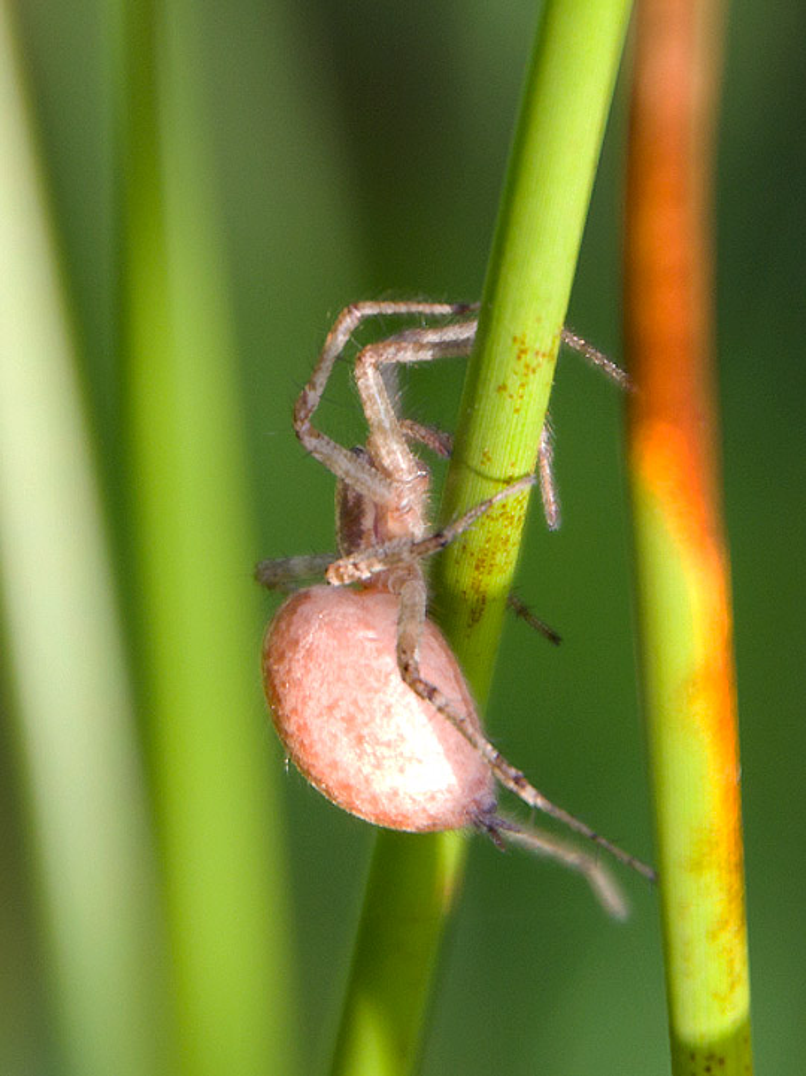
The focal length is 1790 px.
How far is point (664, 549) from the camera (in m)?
0.03
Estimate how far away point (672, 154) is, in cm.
2.6
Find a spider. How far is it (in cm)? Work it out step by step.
Location: (381, 624)
Edges: (354, 306), (426, 830)
Apparent size = √((426 - 354)² + (830 - 306)²) = 529 px
Actual size ≈ 1.3 cm
Depth = focal length · actual size / apparent size = 1790 · 1.3 / 529 = 4.4 cm
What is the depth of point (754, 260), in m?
0.06
